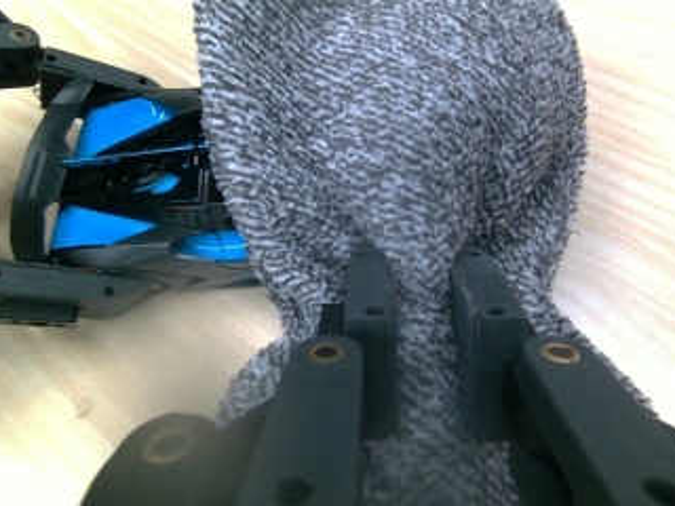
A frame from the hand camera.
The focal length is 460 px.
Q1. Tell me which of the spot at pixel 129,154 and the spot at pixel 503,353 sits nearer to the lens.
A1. The spot at pixel 503,353

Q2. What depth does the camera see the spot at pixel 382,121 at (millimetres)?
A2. 90 mm

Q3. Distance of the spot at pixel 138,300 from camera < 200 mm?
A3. Yes

